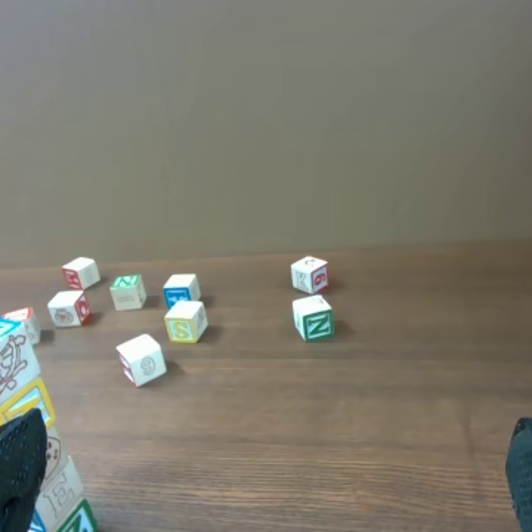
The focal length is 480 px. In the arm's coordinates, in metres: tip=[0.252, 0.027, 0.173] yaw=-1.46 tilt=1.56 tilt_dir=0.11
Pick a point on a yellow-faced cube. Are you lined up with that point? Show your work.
Yellow-faced cube: pixel (185, 318)
Going straight down, the gripper lands: below the image
Gap right in the image ~ -0.108 m
Gap up in the image ~ 0.327 m
Image right, in the arm's axes = (cos(yaw), sin(yaw)) = (cos(-1.46), sin(-1.46)) = (0.111, -0.994)
Image up, in the arm's axes = (-sin(yaw), cos(yaw)) = (0.994, 0.111)
Move = gap right * image right + gap up * image up = -0.108 * (0.111, -0.994) + 0.327 * (0.994, 0.111) = (0.313, 0.144) m
Target = tip + move = (0.252, 0.027) + (0.313, 0.144) = (0.565, 0.171) m
Length of the move = sqrt(0.313**2 + 0.144**2) = 0.345 m
Lined up (within 0.02 m)? 0.345 >= 0.02, so no
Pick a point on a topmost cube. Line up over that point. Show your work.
Topmost cube: pixel (309, 268)
Going straight down, the gripper lands: below the image
Gap right in the image ~ 0.017 m
Gap up in the image ~ 0.410 m
Image right, in the arm's axes = (cos(yaw), sin(yaw)) = (cos(-1.46), sin(-1.46)) = (0.111, -0.994)
Image up, in the arm's axes = (-sin(yaw), cos(yaw)) = (0.994, 0.111)
Move = gap right * image right + gap up * image up = 0.017 * (0.111, -0.994) + 0.410 * (0.994, 0.111) = (0.409, 0.029) m
Target = tip + move = (0.252, 0.027) + (0.409, 0.029) = (0.661, 0.056) m
Length of the move = sqrt(0.409**2 + 0.029**2) = 0.410 m
Lined up to begin with (within 0.02 m)? 0.410 >= 0.02, so no
